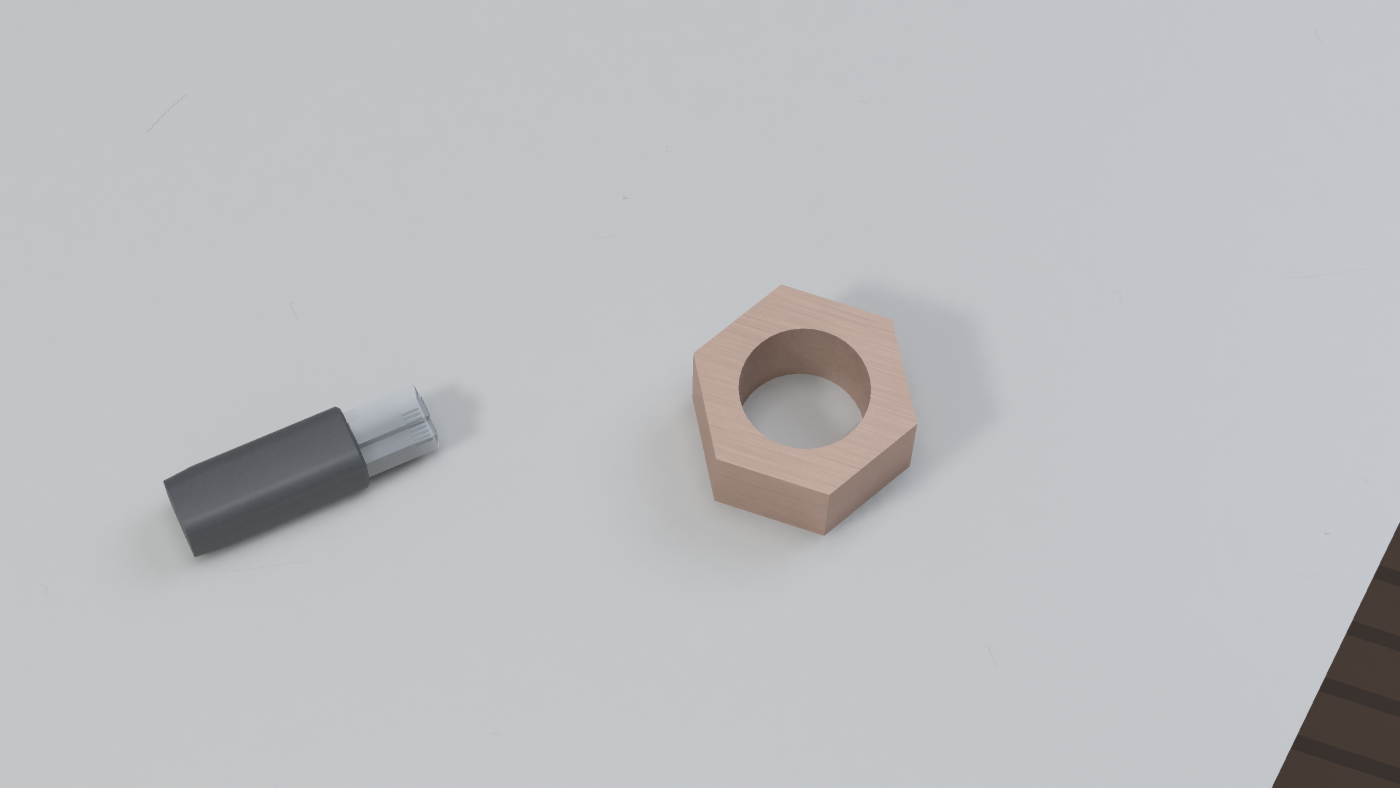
**Question:** At what distance from the camera does the spot at [295, 490] appear? (Unit: cm) Digits only.
**Answer:** 64.4

**Question:** The nut near [824, 352] — depth? (Unit: cm) Digits only.
**Answer:** 65.8

**Question:** How far into the scene is the spot at [894, 364], counting from the camera? (Unit: cm) Digits only.
**Answer:** 64.8

**Question:** Judge whether the plug near [297, 469] lies more than 100cm away from the camera. Write 1 for yes and 0 for no.
**Answer:** 0

**Question:** I want to know how far the spot at [175, 732] is from the camera. (Unit: cm) Digits only.
**Answer:** 63.7

